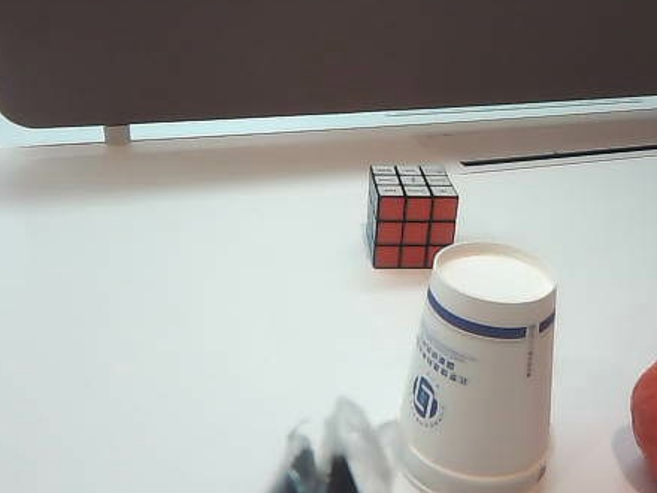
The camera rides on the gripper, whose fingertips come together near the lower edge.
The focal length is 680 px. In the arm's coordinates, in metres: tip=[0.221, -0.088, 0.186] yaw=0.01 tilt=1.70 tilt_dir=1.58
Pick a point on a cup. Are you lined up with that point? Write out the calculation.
Cup: pixel (477, 404)
Spot straight below the gripper: below the image
Gap right in the image ≈ 0.050 m
Gap up in the image ≈ 0.158 m
Image right, in the arm's axes = (cos(yaw), sin(yaw)) = (cos(0.01), sin(0.01)) = (1.000, 0.010)
Image up, in the arm's axes = (-sin(yaw), cos(yaw)) = (-0.010, 1.000)
Move = gap right × image right + gap up × image up = 0.050 × (1.000, 0.010) + 0.158 × (-0.010, 1.000) = (0.048, 0.159) m
New position = tip + move = (0.221, -0.088) + (0.048, 0.159) = (0.269, 0.071) m
Distance to move = √(0.048² + 0.159²) = 0.166 m
Lined up (within 0.02 m)? 0.166 ≥ 0.02, so no
